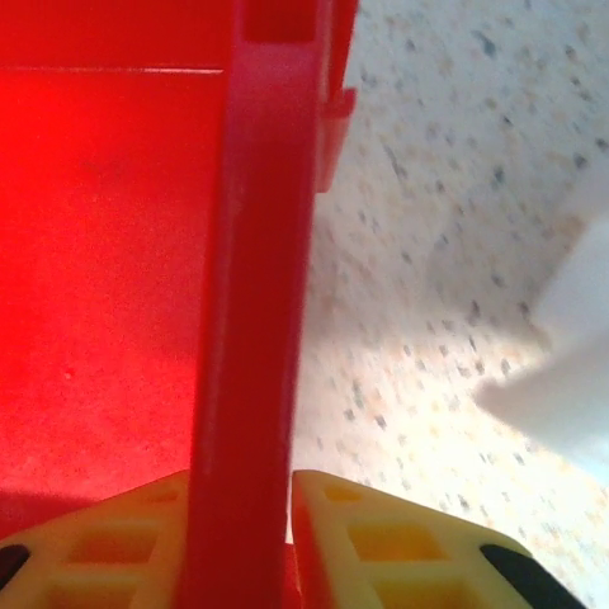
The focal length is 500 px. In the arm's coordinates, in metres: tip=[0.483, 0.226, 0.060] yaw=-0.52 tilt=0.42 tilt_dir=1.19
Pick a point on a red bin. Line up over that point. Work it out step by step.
Red bin: pixel (51, 254)
Where the gripper would land: (250, 494)
Error right in the picture: about -0.056 m
Error up in the picture: about 0.049 m
Picture right, in the arm's axes = (cos(yaw), sin(yaw)) = (cos(-0.52), sin(-0.52)) = (0.868, -0.497)
Picture up, in the arm's axes = (-sin(yaw), cos(yaw)) = (0.497, 0.868)
Move = error right * picture right + error up * picture up = -0.056 * (0.868, -0.497) + 0.049 * (0.497, 0.868) = (-0.024, 0.070) m
Target = tip + move = (0.483, 0.226) + (-0.024, 0.070) = (0.459, 0.296) m
Length of the move = sqrt((-0.024)^2 + 0.070^2) = 0.074 m
Lined up already (within 0.02 m)? 0.074 >= 0.02, so no
